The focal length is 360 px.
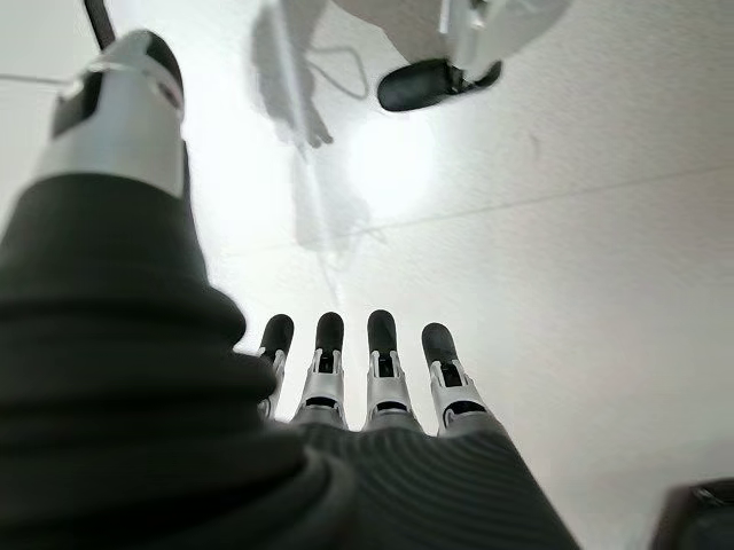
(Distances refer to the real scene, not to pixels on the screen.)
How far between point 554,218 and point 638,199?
4.36 inches

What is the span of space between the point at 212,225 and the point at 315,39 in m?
0.301

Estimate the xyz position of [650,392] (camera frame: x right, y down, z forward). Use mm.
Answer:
(538, 242, 645)

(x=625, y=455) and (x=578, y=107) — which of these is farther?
(x=625, y=455)

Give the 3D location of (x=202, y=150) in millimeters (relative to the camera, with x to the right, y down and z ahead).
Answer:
(-201, -149, 523)

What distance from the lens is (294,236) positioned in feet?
1.861

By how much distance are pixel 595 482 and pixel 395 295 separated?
1.916 feet

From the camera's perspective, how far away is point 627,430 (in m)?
0.679

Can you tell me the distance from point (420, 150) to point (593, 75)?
0.226 m

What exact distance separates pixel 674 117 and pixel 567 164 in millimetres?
135

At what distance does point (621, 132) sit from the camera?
49.1cm

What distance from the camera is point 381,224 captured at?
1.821ft

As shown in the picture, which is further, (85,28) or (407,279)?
(407,279)

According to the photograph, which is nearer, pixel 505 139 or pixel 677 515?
pixel 505 139

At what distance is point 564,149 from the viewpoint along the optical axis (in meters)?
0.503

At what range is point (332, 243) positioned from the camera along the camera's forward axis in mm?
570

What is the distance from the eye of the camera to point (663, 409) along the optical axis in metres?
0.659

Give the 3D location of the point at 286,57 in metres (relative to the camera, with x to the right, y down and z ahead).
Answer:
(-0.073, -0.254, 0.472)

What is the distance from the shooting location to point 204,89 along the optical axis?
491 mm

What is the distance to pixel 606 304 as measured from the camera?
0.587 metres

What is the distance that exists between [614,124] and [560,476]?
26.02 inches
